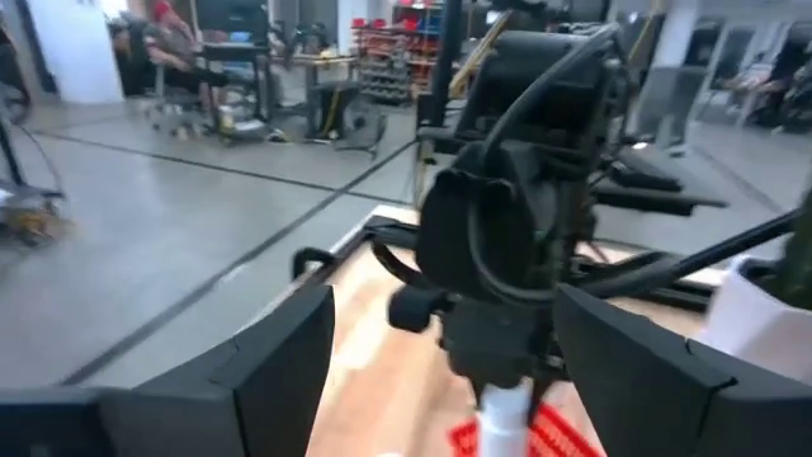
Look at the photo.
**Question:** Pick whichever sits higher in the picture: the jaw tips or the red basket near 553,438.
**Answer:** The jaw tips.

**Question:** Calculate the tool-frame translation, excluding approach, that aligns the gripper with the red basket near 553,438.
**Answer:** Right: 0.127 meters / down: 0.264 meters.

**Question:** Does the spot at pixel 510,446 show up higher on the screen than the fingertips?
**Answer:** No.

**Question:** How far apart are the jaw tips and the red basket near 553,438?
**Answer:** 0.357 meters.

